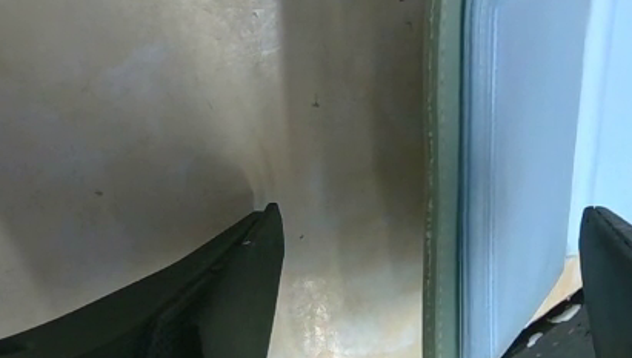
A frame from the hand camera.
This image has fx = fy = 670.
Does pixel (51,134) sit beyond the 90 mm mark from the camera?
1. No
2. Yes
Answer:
2
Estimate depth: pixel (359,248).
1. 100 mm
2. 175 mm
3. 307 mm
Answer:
2
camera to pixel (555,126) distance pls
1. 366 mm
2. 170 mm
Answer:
2
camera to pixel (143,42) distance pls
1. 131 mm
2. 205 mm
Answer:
1
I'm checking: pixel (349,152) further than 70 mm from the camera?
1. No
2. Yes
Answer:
2
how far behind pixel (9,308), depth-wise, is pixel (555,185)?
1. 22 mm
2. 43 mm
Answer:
2
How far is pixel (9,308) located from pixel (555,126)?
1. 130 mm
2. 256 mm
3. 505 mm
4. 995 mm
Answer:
1
